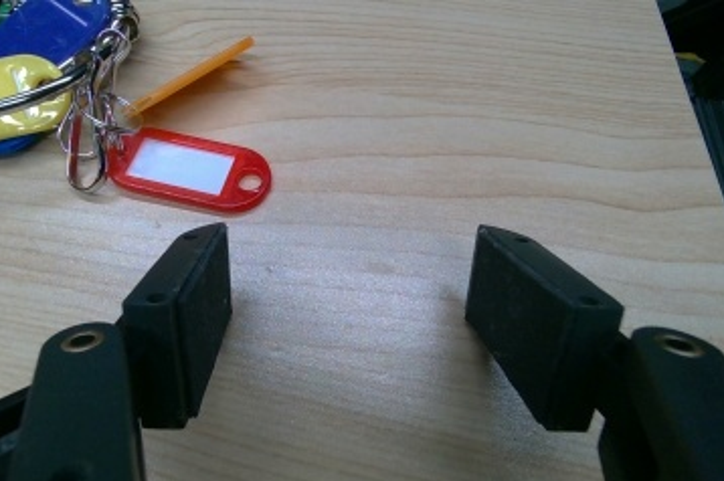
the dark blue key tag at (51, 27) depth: 0.133 m.
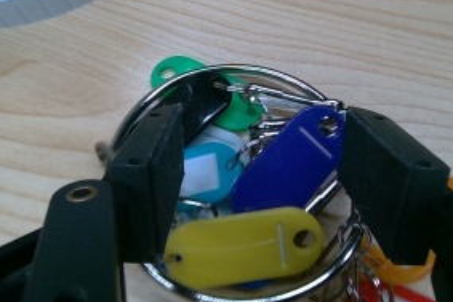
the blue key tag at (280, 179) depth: 0.110 m.
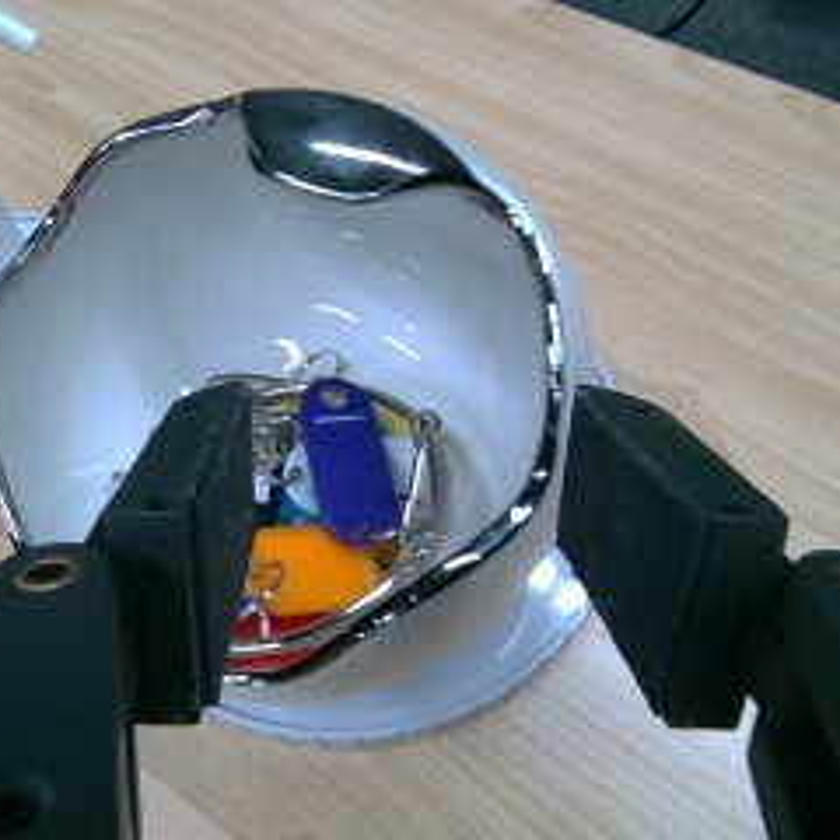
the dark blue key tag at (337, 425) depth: 0.199 m.
